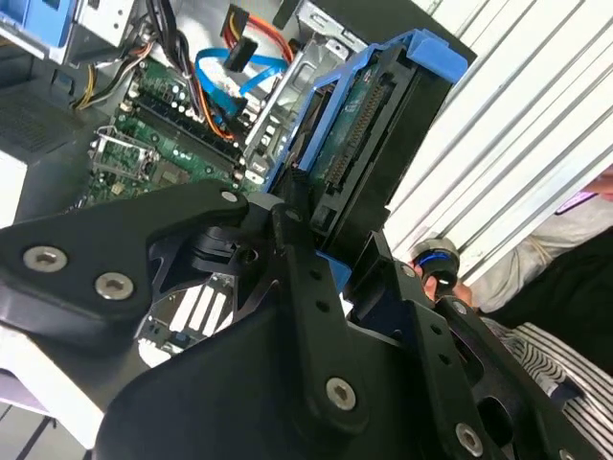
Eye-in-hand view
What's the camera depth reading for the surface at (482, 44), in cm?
~40.7 cm
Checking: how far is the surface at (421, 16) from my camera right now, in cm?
~24.6 cm
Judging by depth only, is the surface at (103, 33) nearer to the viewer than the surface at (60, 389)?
no
